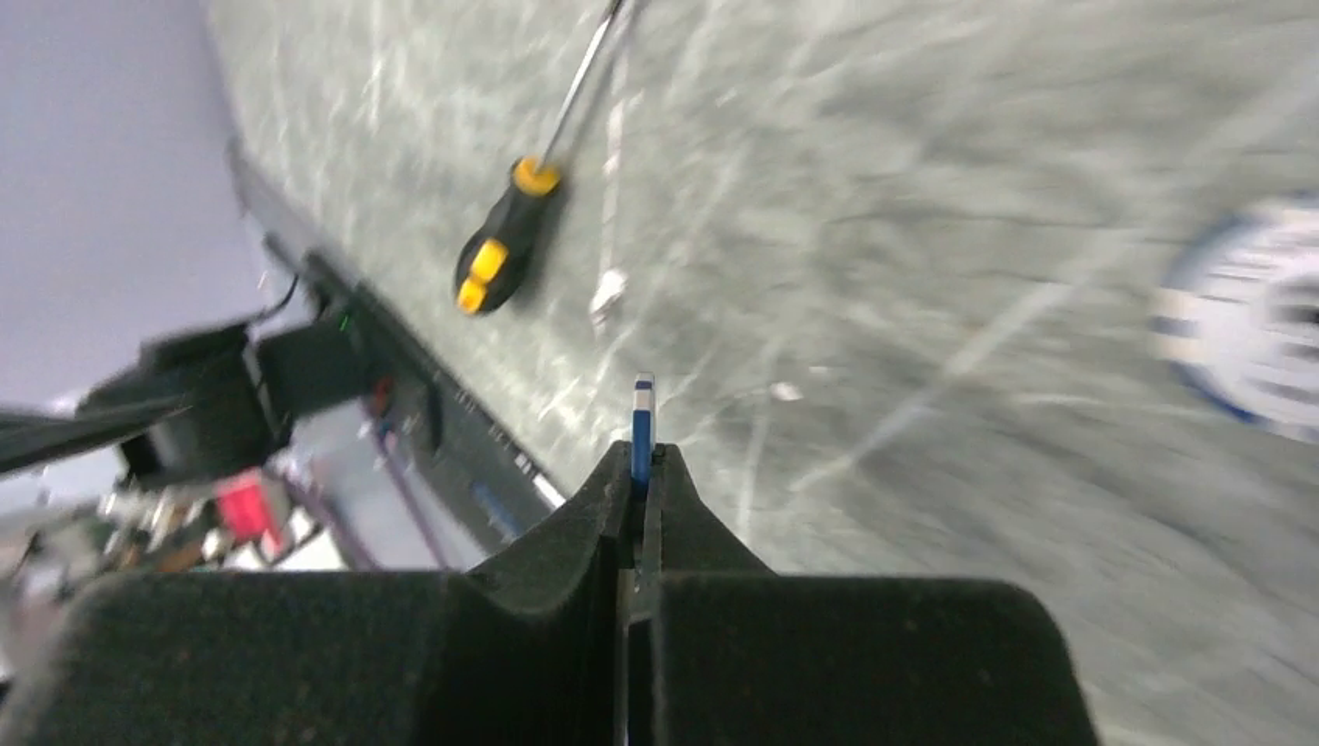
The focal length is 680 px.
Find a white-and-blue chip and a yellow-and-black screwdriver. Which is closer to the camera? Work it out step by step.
White-and-blue chip: pixel (1234, 325), depth ~ 11.2 cm
Yellow-and-black screwdriver: pixel (501, 247), depth ~ 25.5 cm
Compare the depths: 11.2 < 25.5
Closer: white-and-blue chip
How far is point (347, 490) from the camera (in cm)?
71.5
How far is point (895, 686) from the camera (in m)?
0.03
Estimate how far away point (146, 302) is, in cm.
62.6
